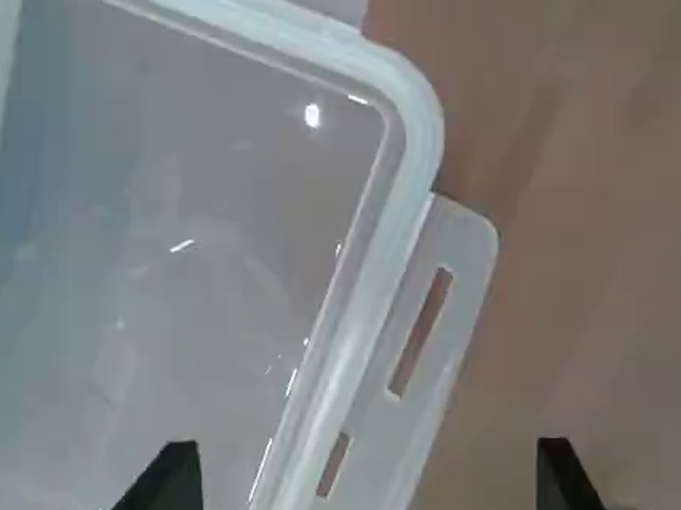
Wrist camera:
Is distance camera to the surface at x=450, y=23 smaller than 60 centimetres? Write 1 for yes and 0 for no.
1

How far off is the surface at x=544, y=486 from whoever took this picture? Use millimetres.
125 millimetres

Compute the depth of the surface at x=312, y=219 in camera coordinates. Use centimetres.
29.1 centimetres

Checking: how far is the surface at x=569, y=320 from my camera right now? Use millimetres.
304 millimetres

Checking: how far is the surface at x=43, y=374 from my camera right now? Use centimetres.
32.2 centimetres

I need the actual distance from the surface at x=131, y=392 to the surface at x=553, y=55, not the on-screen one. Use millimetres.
259 millimetres

